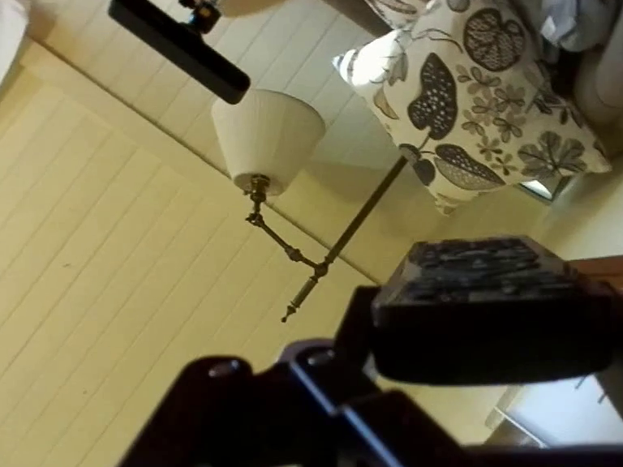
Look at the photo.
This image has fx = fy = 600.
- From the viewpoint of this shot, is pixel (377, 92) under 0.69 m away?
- Nope.
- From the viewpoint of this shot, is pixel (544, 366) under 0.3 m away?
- Yep.
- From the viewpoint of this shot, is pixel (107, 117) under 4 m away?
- Yep.
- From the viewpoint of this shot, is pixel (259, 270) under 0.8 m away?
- Nope.
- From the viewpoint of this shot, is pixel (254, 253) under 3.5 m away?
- Yep.
